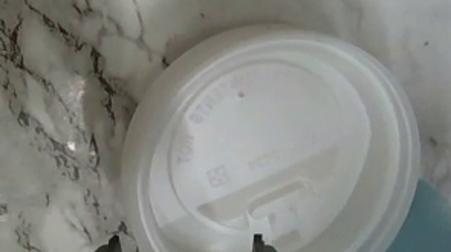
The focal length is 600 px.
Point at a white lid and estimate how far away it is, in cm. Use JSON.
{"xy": [275, 133], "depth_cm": 18.9}
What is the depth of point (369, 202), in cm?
20.2
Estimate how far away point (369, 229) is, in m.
0.202
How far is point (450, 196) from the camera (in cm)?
26.9
